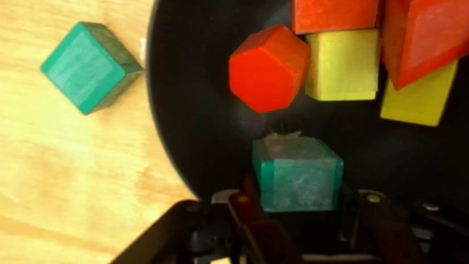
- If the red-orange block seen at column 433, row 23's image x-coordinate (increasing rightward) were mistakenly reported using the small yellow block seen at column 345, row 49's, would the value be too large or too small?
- Too small
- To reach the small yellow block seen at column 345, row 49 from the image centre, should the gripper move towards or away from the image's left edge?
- Away from
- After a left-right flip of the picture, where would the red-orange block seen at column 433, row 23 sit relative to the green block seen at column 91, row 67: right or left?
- Left
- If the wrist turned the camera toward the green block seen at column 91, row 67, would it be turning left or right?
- Left
